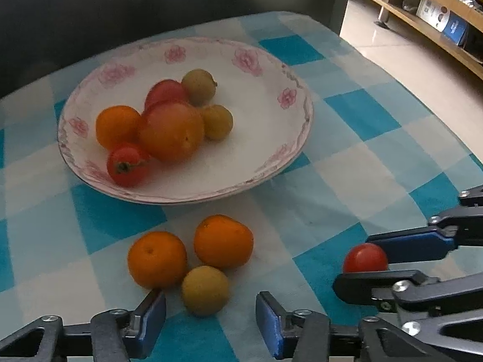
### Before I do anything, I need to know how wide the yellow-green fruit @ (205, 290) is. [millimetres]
25 millimetres

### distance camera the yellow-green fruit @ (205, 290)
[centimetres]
15.6 centimetres

